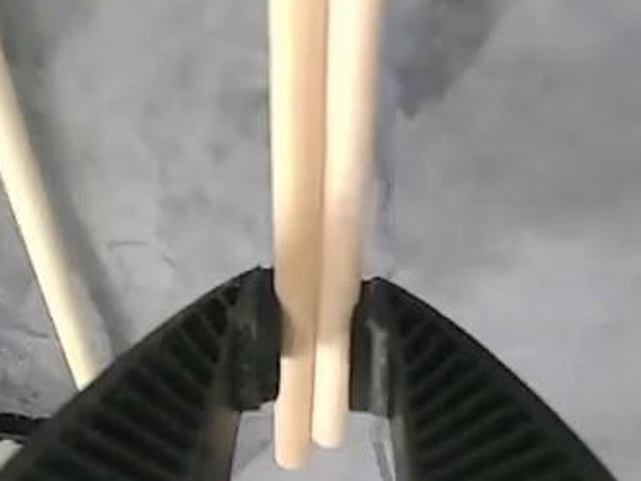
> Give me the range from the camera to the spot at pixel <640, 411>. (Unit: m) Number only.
0.176
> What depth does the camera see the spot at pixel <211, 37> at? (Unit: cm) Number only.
12.2
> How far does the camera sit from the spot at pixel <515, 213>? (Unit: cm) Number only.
13.8
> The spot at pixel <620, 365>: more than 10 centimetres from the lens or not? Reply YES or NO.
YES.
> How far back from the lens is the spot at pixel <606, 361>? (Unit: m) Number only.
0.164
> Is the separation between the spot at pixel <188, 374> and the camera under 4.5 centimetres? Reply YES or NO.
NO.
